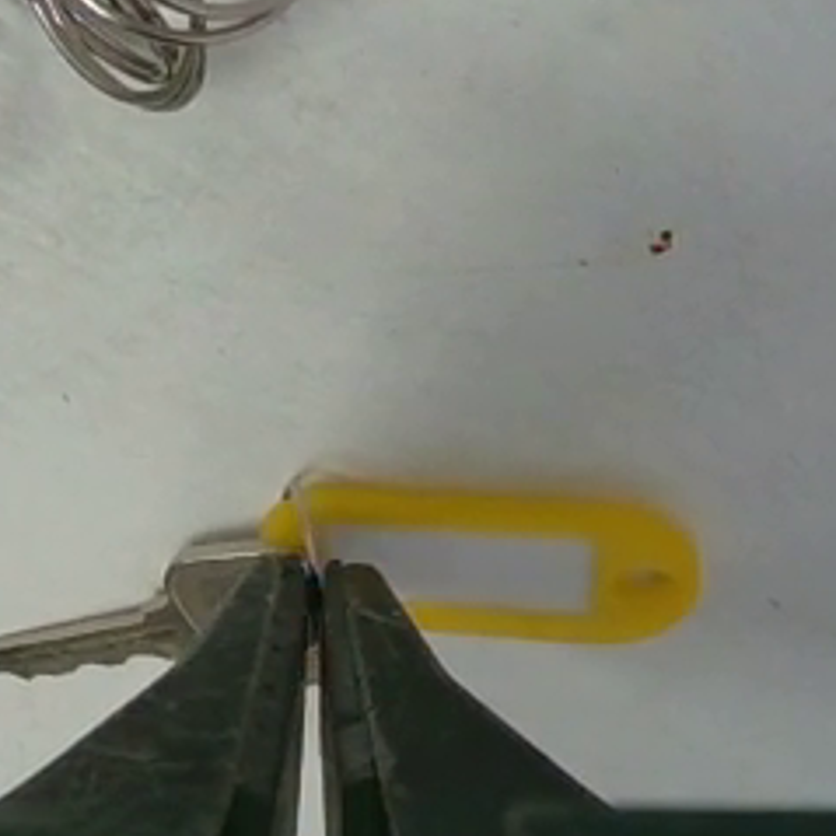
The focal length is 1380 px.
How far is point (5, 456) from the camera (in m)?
0.16
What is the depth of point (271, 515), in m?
0.16
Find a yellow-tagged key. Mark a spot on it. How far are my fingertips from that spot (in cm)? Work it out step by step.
Where the fingertips would meet: pixel (312, 589), depth ~ 14.9 cm
Yellow-tagged key: pixel (522, 568), depth ~ 15.3 cm
Ahead = object depth - fingertip depth = 15.3 - 14.9 = 0.4 cm
Right of the fingertips ~ 2.3 cm
Down from the fingertips ~ -0.2 cm
Distance = sqrt(ahead**2 + right**2 + down**2) = sqrt(0.4**2 + 2.3**2 + (-0.2)**2) = 2.3 cm
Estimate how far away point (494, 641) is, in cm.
16.4
